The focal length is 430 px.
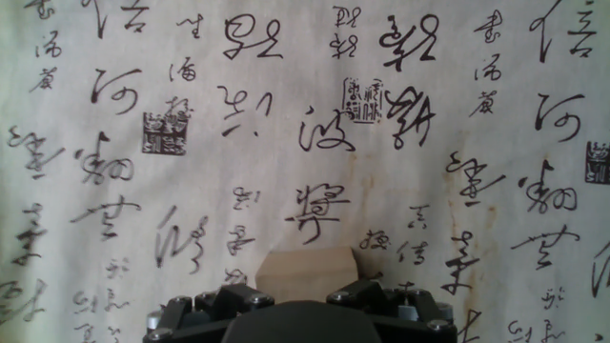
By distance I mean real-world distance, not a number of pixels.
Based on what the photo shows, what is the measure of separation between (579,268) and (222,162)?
25.7cm

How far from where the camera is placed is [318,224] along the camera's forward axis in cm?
30.1

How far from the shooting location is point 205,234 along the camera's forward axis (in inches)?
11.96

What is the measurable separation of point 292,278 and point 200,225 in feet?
0.34

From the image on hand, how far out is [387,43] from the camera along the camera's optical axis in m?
0.30

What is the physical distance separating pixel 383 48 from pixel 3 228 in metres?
0.29

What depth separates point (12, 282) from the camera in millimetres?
304

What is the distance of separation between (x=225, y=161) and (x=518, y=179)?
0.20m

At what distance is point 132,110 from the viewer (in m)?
0.30

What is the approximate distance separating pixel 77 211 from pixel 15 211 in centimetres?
4.4

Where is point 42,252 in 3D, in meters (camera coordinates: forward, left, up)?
(0.304, 0.187, -0.060)

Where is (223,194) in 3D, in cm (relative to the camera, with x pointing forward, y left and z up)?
(30.2, 5.9, -1.9)

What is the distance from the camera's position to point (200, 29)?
30.0cm

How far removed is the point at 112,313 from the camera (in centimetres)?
30.4

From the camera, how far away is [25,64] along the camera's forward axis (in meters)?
0.30

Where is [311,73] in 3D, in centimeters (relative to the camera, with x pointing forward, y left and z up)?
(29.8, -0.2, 6.5)

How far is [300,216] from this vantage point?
302 millimetres

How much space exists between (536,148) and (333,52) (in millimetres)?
153
